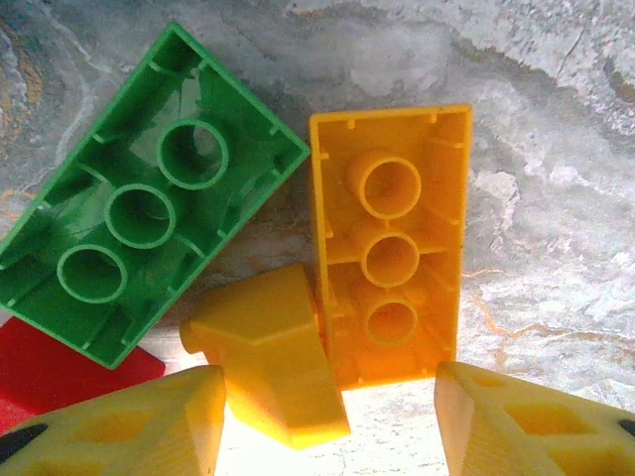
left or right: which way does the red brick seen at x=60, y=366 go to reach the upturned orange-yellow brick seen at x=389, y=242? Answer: right
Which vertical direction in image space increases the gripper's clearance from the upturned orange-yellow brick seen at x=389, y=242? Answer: down
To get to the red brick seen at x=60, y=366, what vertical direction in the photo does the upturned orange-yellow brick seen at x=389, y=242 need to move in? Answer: down
